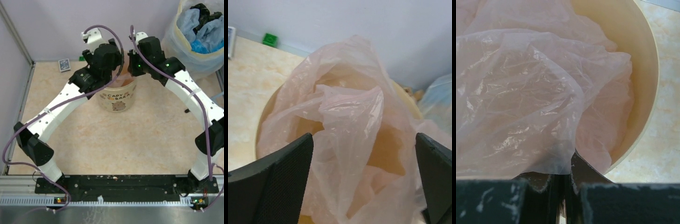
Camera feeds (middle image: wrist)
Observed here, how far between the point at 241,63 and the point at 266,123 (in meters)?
0.36

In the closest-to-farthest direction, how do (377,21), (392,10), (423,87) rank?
(392,10) → (377,21) → (423,87)

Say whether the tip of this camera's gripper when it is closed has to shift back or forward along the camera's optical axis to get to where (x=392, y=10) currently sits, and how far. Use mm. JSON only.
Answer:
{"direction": "forward", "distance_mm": 287}

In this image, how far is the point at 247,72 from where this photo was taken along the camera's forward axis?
525 mm

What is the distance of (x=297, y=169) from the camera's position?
0.385ft

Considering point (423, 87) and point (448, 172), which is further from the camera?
point (423, 87)

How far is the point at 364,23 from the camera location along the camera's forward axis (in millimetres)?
481

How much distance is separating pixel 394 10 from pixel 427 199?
1.403 feet

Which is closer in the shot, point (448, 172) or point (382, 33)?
point (448, 172)

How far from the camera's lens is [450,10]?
403 millimetres

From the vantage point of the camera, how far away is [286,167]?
0.334 feet

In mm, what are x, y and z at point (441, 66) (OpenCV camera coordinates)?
(294, -133, 549)

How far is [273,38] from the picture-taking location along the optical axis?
0.58 metres

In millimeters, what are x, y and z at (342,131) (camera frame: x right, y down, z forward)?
(2, 16, 160)

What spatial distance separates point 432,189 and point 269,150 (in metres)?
0.18

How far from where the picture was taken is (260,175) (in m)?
0.08

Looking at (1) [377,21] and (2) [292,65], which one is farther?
(2) [292,65]

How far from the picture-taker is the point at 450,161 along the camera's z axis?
0.281 ft

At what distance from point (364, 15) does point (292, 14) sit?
7.02 inches

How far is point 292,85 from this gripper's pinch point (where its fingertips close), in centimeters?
13.8

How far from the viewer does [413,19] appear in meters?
0.44

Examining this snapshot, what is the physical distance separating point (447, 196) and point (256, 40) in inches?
23.59

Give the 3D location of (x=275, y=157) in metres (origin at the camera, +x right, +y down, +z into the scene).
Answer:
(-0.031, 0.022, 0.103)

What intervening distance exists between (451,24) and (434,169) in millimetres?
450

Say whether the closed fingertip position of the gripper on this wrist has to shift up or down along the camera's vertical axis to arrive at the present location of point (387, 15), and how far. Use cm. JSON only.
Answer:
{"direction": "up", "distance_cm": 23.9}

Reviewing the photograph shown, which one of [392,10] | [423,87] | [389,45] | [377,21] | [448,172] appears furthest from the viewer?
[423,87]

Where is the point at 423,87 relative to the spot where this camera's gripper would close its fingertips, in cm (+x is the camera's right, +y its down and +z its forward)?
(26.5, -10.2, 50.4)
